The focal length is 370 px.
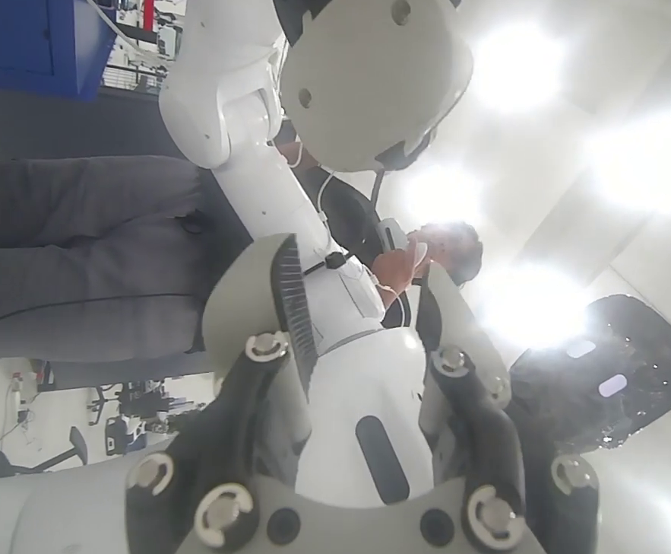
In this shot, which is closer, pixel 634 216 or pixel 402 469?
pixel 402 469

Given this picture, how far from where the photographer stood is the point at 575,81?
3.896m

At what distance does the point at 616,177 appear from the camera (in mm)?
3682

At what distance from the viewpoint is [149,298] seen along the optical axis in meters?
0.672

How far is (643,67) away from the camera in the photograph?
336.3 cm

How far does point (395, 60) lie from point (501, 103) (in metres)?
5.491

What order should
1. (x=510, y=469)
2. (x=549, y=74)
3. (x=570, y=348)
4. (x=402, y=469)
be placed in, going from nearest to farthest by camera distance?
1. (x=510, y=469)
2. (x=402, y=469)
3. (x=570, y=348)
4. (x=549, y=74)

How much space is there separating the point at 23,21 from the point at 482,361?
0.687 metres

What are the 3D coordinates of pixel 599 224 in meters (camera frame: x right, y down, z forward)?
(2.987, -0.600, 3.840)

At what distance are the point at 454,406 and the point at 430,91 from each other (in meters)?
0.077

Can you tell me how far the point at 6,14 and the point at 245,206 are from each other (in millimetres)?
403

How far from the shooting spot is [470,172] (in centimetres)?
505.9

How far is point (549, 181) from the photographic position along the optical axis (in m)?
4.233

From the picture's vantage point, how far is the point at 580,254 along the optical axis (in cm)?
401.6

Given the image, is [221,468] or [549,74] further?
[549,74]

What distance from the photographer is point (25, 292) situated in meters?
0.610

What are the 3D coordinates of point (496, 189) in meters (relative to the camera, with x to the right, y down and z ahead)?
(2.196, -1.189, 4.788)

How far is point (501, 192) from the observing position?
474.3cm

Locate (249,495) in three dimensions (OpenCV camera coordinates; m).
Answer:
(-0.015, 0.038, 0.064)

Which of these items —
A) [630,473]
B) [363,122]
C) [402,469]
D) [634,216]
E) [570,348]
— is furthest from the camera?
[634,216]

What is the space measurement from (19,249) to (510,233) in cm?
502.6

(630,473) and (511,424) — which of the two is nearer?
(511,424)

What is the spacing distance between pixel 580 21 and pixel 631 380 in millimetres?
5167
